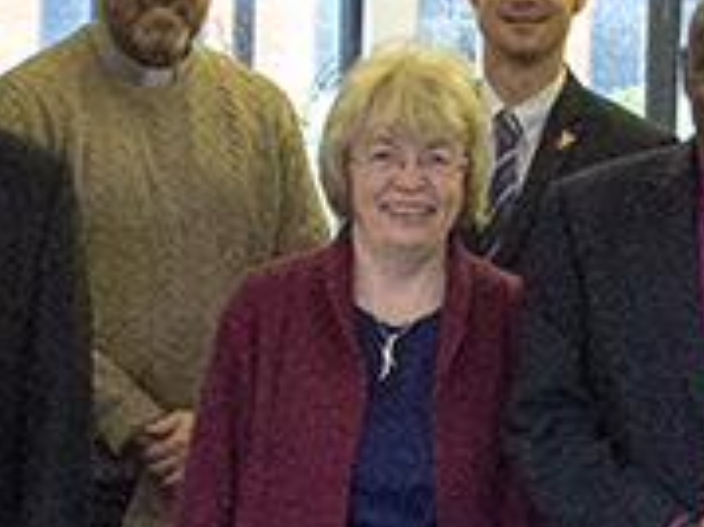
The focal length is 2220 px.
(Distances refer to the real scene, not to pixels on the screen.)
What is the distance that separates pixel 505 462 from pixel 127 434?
0.77 metres

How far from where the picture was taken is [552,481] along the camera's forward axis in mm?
2591

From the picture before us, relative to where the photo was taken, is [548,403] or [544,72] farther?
[544,72]

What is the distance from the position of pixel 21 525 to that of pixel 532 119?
3.72 feet

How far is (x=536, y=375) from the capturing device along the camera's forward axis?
8.71ft

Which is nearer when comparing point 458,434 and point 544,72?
point 458,434

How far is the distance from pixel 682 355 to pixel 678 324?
39 millimetres

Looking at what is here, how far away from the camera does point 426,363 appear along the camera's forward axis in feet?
9.02

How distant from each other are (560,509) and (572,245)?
35 centimetres

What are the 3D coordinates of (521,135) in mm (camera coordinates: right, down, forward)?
(274, -207, 3578)

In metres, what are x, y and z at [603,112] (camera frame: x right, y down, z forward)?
(0.40, -0.24, 3.55)

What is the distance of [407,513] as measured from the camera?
8.98 feet

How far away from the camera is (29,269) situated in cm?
294

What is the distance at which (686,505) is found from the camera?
8.64ft

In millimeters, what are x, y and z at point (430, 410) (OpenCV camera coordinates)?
(97, 181, 2717)

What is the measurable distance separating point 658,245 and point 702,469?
0.92ft

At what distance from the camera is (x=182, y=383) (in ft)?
11.2

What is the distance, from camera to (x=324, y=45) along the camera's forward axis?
10.3 meters

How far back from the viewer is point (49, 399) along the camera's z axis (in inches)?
116

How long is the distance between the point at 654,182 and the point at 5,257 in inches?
33.7
